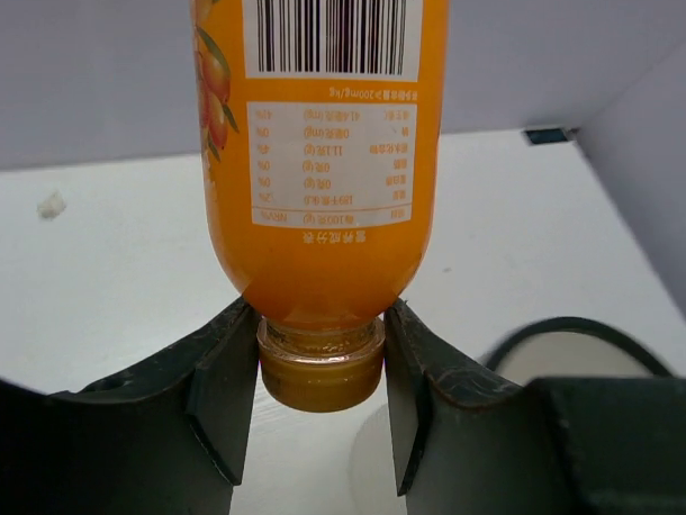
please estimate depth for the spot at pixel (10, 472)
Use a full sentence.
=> The image puts the spot at pixel (10, 472) at a depth of 4.2cm.
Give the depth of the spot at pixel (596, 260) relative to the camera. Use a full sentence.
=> The spot at pixel (596, 260) lies at roughly 69.0cm from the camera.
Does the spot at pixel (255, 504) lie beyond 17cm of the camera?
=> yep
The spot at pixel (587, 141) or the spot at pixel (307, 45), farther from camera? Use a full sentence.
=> Of the spot at pixel (587, 141) and the spot at pixel (307, 45), the one farther from the camera is the spot at pixel (587, 141).
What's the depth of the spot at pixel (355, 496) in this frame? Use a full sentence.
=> From where the picture was taken, the spot at pixel (355, 496) is about 43.4cm away.
